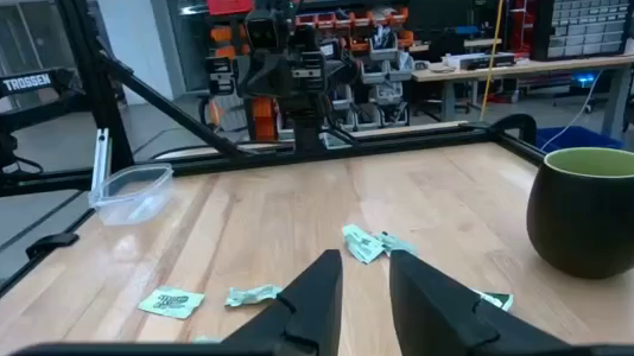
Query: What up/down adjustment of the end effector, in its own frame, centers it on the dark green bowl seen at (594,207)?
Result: 6.3 cm down.
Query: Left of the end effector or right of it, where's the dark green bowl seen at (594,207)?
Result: Right.
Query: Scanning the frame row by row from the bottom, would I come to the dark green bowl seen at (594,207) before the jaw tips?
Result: No.
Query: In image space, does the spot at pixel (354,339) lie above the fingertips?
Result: No.
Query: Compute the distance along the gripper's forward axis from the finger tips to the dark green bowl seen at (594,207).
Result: 20.1 cm.
